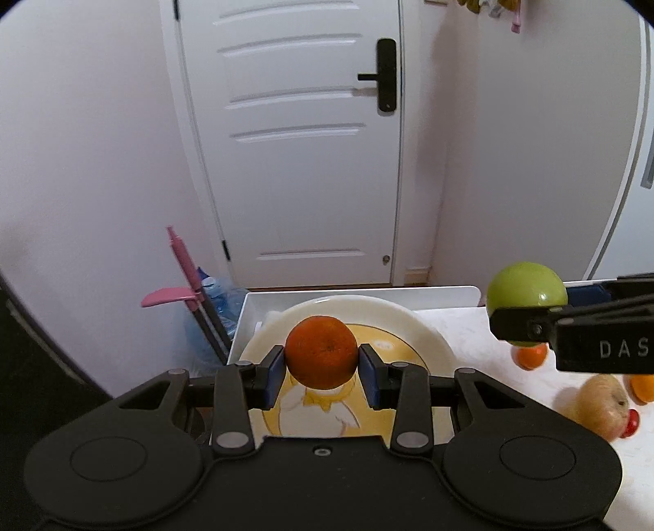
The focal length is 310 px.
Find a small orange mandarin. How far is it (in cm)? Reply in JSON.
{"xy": [321, 352], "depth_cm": 13.5}
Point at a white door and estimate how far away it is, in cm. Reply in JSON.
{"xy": [294, 143], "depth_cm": 103.3}
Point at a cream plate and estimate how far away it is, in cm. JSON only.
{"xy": [413, 322], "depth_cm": 30.0}
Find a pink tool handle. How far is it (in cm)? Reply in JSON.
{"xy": [182, 261], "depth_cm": 41.1}
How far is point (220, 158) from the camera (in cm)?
106.0
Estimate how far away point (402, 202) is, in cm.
118.9
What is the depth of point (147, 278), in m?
0.814
